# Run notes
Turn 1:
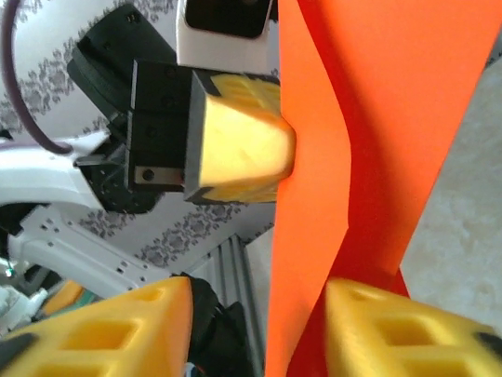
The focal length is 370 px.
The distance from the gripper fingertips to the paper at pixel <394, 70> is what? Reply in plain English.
About 6.4 cm straight-line.
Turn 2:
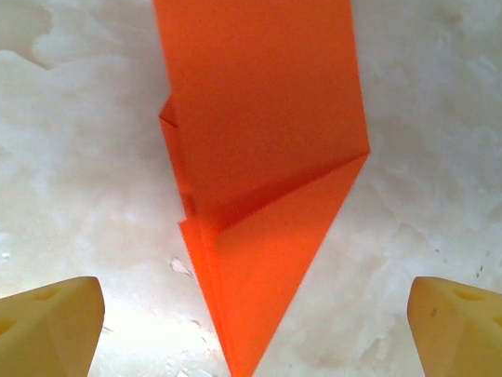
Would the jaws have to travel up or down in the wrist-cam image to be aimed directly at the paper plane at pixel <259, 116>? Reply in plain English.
Move the hand up.
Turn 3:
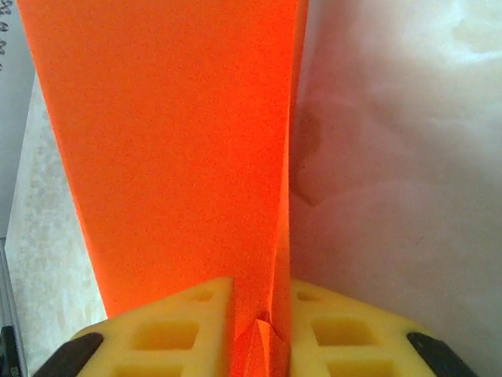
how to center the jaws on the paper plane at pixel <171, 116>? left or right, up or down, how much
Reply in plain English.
Slide 2.2 cm to the left and 4.0 cm up.
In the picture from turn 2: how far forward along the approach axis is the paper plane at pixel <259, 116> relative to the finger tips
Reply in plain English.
8.0 cm ahead.
